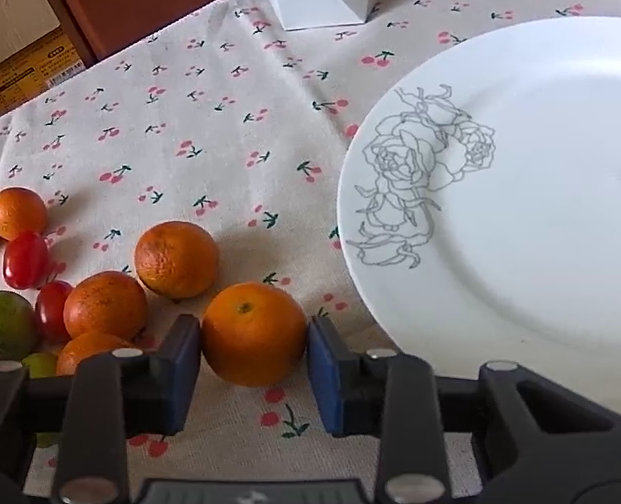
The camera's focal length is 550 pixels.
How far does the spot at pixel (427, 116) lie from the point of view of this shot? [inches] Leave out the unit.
9
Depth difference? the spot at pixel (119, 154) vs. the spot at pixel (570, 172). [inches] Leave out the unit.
4
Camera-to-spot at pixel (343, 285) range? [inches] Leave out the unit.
8
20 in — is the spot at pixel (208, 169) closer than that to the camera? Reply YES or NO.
YES.
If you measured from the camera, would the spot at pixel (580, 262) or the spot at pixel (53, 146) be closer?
spot at pixel (580, 262)
